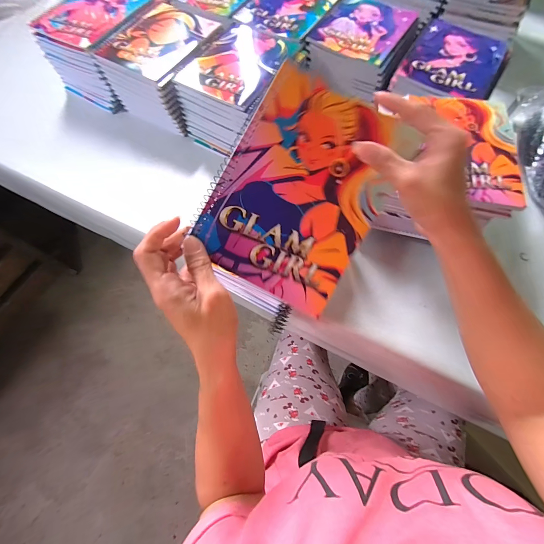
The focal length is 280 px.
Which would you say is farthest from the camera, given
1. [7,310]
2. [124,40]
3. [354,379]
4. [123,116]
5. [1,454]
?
[7,310]

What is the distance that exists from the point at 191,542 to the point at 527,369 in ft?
1.08

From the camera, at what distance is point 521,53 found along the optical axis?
0.67 m

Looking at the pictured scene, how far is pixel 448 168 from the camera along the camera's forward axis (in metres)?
0.23

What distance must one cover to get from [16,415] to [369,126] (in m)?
1.53

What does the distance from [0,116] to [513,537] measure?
1.04 m

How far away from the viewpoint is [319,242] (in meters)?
0.27

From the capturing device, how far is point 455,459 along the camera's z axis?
485mm

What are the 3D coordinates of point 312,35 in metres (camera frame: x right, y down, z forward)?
(0.075, -0.440, 0.515)

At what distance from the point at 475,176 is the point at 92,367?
145.4cm

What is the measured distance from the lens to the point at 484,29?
58.1cm

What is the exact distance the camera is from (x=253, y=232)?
0.841 ft

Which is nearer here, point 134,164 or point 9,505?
point 134,164

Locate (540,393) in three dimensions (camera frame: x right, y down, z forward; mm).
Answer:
(235, 106, 242)

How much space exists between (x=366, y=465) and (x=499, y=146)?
1.473 feet

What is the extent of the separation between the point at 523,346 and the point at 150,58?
66.7cm

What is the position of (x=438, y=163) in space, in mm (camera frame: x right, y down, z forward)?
(138, -90, 230)

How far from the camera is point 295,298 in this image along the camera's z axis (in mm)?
274

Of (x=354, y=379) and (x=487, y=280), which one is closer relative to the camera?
(x=487, y=280)

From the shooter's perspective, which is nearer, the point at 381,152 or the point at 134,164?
the point at 381,152

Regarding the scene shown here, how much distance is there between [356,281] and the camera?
0.44 metres

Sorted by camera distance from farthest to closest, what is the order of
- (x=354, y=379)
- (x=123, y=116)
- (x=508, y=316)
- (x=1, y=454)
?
(x=1, y=454) → (x=354, y=379) → (x=123, y=116) → (x=508, y=316)

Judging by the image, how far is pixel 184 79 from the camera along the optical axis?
1.566 feet
